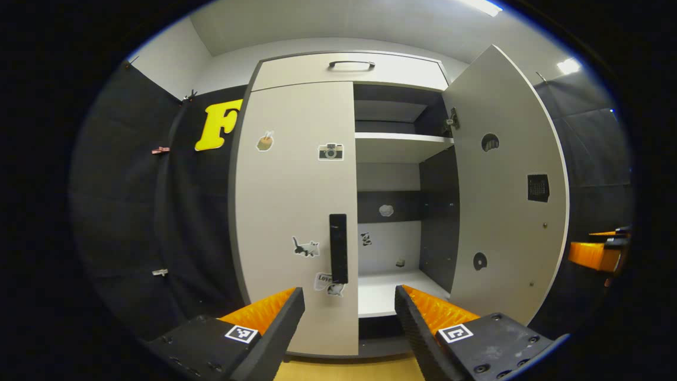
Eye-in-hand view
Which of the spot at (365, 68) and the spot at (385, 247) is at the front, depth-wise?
The spot at (365, 68).

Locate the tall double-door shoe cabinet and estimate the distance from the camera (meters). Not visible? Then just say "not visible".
(348, 73), 0.39 m

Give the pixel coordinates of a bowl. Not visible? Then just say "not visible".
not visible

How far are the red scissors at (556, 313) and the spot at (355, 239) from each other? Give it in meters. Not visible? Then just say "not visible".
not visible

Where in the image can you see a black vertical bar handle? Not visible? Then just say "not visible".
(337, 249)

